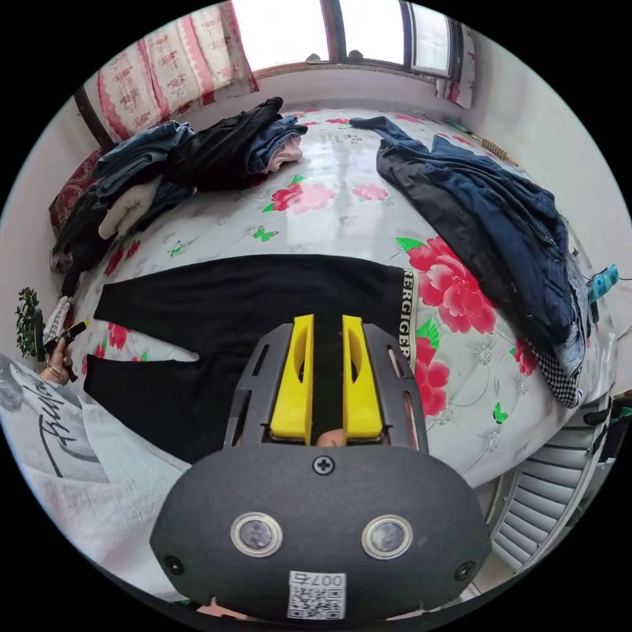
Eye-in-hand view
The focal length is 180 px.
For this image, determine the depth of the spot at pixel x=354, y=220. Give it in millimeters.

roughly 375 millimeters

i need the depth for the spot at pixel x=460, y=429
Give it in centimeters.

roughly 21.7 centimeters

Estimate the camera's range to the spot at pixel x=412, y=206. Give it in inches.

roughly 15.1 inches

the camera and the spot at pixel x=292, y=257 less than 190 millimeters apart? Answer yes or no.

no

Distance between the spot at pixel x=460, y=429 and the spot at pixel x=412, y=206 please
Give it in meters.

roughly 0.503 meters

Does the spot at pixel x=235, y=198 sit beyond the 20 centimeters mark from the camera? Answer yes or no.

yes

